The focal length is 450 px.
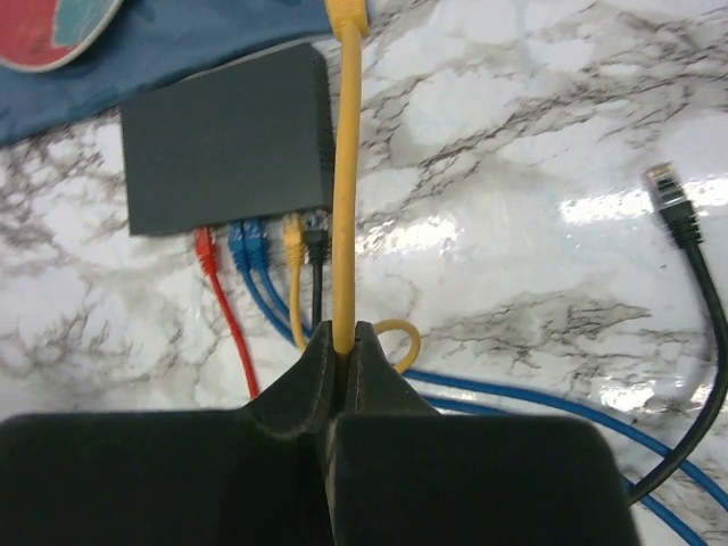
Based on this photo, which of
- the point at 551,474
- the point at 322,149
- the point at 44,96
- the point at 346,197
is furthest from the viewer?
the point at 44,96

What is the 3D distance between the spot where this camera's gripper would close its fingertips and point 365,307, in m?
0.135

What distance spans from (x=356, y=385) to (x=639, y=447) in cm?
21.2

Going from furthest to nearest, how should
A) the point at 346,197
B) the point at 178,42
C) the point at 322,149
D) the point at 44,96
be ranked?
the point at 44,96 > the point at 178,42 > the point at 322,149 > the point at 346,197

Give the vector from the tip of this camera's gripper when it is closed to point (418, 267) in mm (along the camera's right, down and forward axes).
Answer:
(37, -24, 122)

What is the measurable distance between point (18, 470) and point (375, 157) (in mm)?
263

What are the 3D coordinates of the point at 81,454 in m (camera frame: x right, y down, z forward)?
(-0.021, 0.013, 0.032)

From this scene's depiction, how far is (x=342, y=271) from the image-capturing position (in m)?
0.118

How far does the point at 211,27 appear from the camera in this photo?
29.9 centimetres

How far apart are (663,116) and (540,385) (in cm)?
15.3

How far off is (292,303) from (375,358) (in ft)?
0.609

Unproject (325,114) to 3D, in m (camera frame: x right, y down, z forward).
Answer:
(-0.025, -0.099, 0.275)

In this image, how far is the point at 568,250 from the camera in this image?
24.0 cm

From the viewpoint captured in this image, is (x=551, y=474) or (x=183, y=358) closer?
(x=551, y=474)

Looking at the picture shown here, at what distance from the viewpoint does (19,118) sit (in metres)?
0.373

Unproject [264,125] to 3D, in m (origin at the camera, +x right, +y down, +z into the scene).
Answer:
(-0.064, -0.093, 0.277)

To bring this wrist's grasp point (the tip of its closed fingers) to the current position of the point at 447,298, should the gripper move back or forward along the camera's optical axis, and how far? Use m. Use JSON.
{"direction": "forward", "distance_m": 0.116}

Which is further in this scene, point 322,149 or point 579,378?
point 322,149

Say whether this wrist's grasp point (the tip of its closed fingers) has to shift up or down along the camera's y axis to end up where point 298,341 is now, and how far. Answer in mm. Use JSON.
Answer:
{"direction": "down", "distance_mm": 23}

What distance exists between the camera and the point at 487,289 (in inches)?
10.10

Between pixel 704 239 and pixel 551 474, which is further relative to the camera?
pixel 704 239

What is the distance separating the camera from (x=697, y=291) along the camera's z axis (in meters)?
0.220

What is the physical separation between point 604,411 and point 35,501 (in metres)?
0.262

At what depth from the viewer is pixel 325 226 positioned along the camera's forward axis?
284 millimetres

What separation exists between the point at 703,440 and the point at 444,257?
161 mm

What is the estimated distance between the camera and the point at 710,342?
21.9 cm

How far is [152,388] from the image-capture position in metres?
0.352
